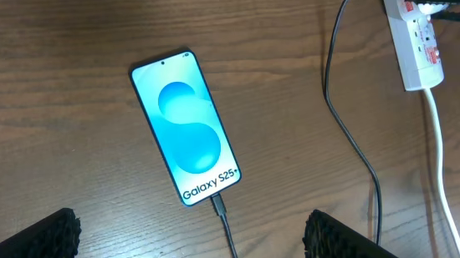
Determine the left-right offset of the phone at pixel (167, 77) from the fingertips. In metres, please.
0.028 metres to the left, roughly.
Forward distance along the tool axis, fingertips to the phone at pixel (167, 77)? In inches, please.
Approximately 8.3 inches.
